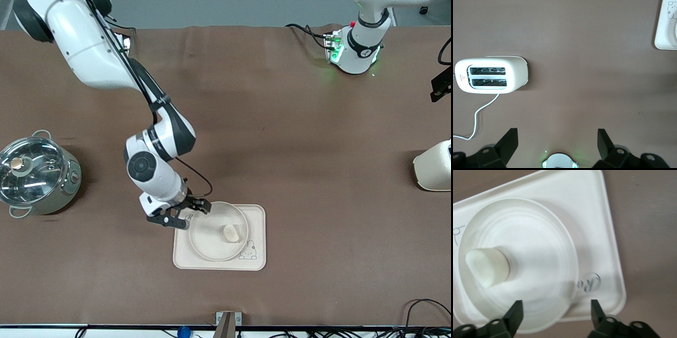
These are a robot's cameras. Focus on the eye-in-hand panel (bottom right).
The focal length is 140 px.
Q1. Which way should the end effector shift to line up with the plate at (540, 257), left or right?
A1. The answer is left.

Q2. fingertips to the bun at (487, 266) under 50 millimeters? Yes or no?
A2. No.

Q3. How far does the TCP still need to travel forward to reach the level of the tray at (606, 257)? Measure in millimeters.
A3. It's 32 millimeters.

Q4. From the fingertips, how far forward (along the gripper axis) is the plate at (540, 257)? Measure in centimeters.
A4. 5.4 centimeters or so.

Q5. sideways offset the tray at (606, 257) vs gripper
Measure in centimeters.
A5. 6.9 centimeters to the right.

